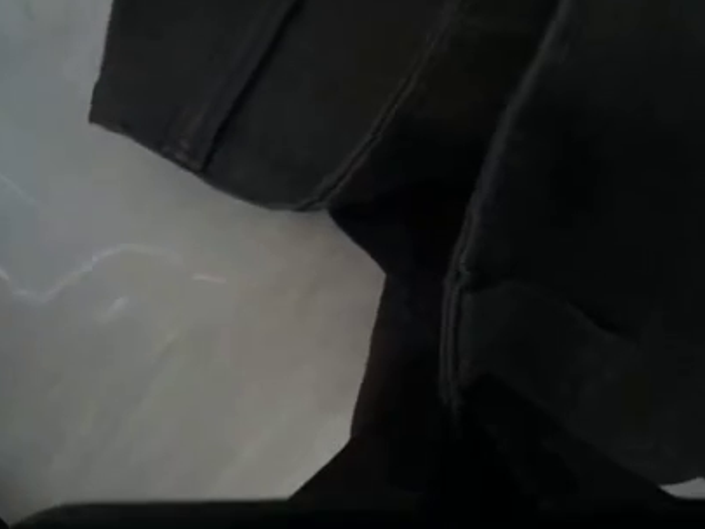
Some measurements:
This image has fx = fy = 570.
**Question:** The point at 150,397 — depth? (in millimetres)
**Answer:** 199 millimetres

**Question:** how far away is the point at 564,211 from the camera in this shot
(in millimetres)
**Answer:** 153 millimetres

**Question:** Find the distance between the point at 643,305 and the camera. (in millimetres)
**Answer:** 153 millimetres

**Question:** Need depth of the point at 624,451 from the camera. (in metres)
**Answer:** 0.152 metres

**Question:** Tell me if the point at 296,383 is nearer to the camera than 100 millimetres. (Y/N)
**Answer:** N

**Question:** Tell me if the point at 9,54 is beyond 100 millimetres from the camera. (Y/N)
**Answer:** Y

